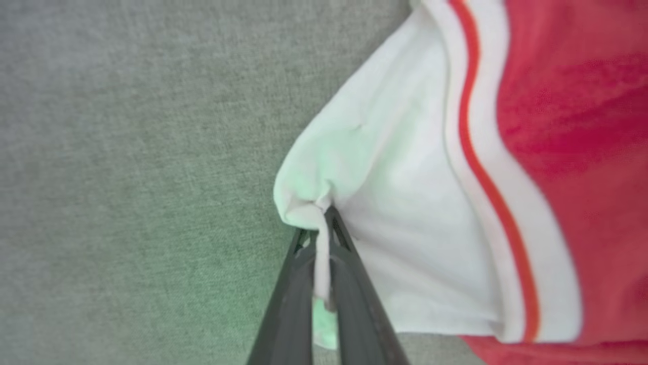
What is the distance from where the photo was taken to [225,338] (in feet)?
0.373

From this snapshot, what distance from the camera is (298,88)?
89 millimetres

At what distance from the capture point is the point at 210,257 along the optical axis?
4.09 inches

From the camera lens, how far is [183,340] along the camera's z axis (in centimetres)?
11.5

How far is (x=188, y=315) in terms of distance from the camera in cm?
11.2

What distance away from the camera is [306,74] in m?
0.088
